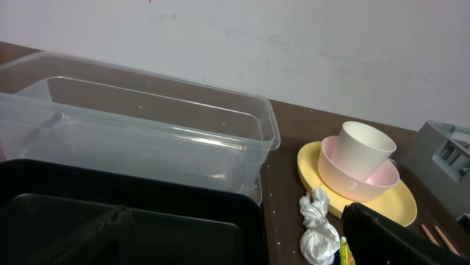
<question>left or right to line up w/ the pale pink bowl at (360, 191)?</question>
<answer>right</answer>
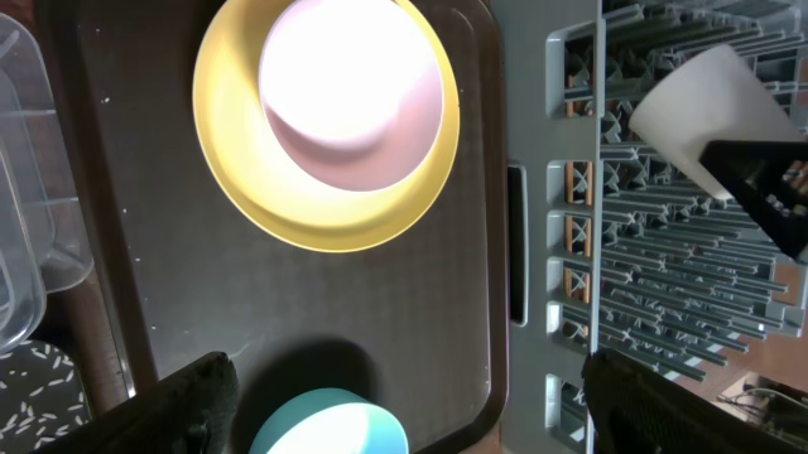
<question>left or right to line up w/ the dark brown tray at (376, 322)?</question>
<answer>left</answer>
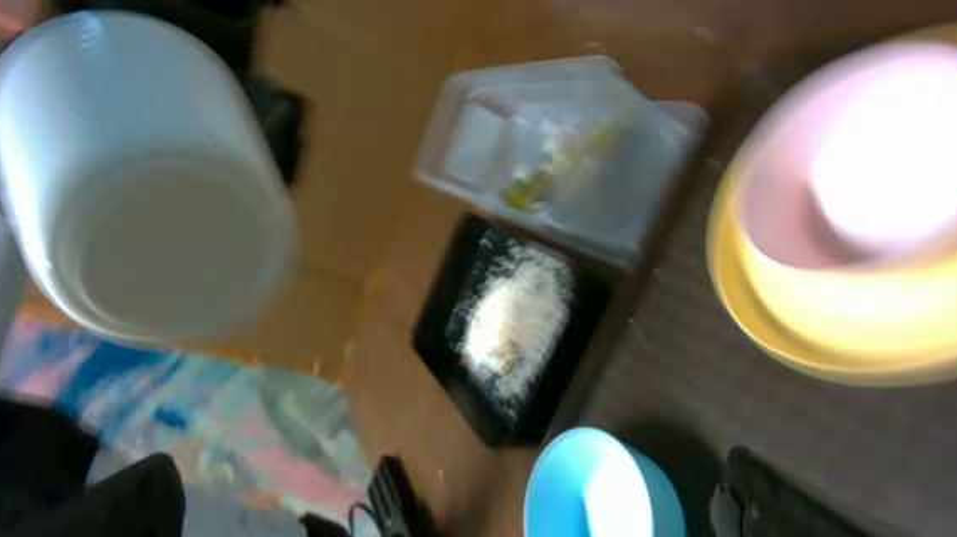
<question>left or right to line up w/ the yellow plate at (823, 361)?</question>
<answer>right</answer>
